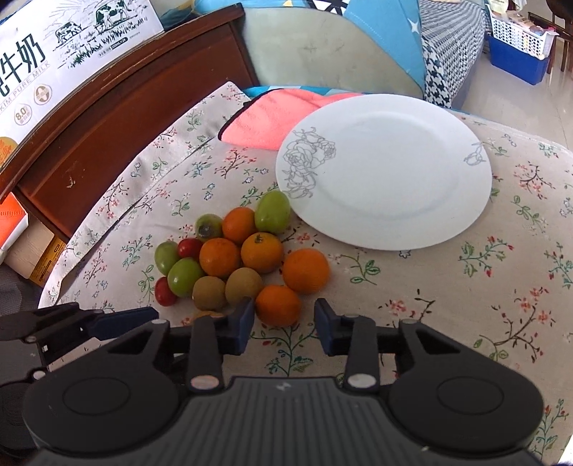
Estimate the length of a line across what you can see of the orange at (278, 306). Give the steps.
True span: about 2.7 cm
Endpoints: (278, 285), (278, 326)
Span in the image = 326 - 285 = 41 px
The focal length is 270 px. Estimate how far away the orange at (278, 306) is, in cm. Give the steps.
Depth = focal length * true span / span in the image = 270 * 2.7 / 41 = 17.8 cm
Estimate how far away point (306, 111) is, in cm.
28.9
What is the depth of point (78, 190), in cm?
29.6
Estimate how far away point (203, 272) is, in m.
0.203
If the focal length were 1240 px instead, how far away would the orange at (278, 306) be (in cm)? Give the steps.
Depth = focal length * true span / span in the image = 1240 * 2.7 / 41 = 81.7 cm
